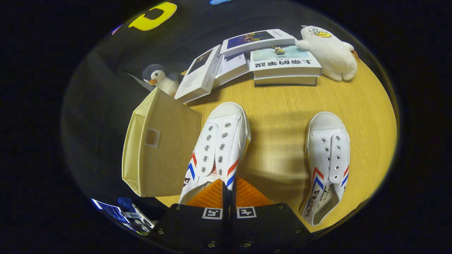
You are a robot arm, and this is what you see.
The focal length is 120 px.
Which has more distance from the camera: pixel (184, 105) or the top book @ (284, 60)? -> pixel (184, 105)
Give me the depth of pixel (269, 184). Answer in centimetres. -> 21.2
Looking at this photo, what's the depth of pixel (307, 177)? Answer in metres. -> 0.176
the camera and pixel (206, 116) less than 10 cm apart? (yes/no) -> no
